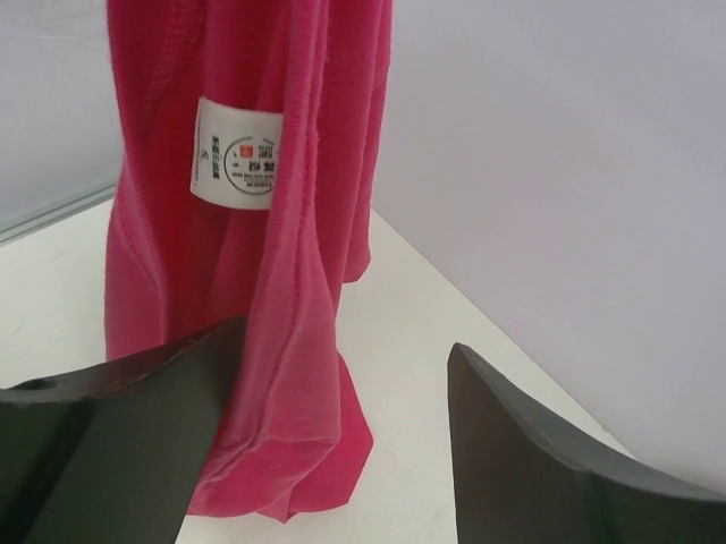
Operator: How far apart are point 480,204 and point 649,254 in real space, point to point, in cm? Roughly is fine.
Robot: 20 cm
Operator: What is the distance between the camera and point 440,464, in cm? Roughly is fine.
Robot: 51 cm
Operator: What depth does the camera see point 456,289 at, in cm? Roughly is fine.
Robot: 64 cm
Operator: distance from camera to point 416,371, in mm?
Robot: 563 mm
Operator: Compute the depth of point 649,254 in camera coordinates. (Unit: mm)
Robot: 458 mm
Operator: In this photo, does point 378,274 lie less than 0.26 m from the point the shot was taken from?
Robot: Nope
